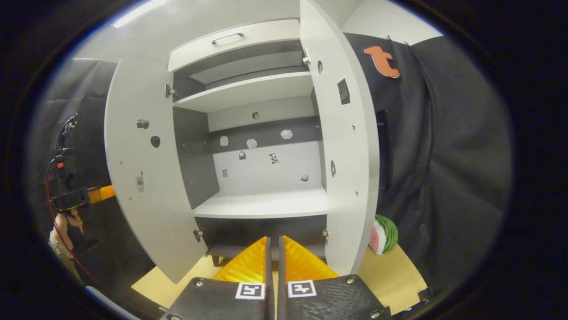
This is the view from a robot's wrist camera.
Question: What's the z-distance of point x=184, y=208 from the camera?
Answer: ~0.418 m.

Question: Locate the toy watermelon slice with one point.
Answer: x=382, y=235

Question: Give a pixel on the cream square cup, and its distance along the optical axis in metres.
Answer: I can't answer that: there isn't a cream square cup in the photo.

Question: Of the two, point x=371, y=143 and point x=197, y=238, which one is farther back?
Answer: Point x=197, y=238.

